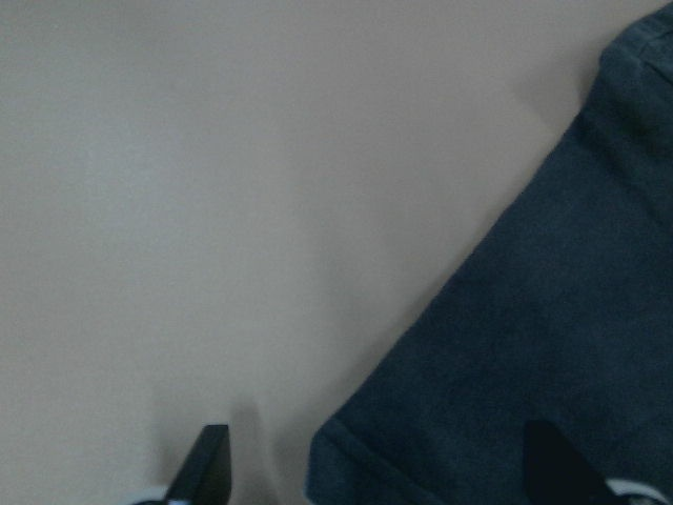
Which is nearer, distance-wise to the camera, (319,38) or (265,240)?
(265,240)

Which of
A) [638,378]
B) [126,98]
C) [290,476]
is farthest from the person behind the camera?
[126,98]

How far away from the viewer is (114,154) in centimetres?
19.5

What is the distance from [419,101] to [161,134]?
4.41 inches

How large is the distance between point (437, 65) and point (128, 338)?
0.177 meters

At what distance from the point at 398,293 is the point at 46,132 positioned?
15.4 cm

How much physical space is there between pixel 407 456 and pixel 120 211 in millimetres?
137

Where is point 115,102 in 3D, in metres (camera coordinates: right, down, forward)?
(-0.093, -0.064, 0.204)

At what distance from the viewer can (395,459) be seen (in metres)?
0.163

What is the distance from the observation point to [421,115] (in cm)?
21.6

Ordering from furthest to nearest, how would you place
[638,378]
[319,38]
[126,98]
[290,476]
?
1. [319,38]
2. [126,98]
3. [638,378]
4. [290,476]

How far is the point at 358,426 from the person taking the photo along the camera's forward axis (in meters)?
0.165

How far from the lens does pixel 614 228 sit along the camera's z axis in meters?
0.205

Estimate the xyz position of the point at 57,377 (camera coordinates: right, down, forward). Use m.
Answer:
(-0.091, 0.040, 0.159)

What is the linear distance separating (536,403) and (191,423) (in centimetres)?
11.9

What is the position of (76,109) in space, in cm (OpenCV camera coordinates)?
(-10.7, -6.0, 20.1)

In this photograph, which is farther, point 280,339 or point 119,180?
point 119,180

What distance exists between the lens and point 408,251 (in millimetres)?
190

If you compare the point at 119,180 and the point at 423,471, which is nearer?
the point at 423,471

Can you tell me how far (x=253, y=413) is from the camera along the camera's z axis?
16.0 centimetres

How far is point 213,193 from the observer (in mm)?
192

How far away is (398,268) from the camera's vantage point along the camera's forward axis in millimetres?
187

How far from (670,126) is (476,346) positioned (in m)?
0.136
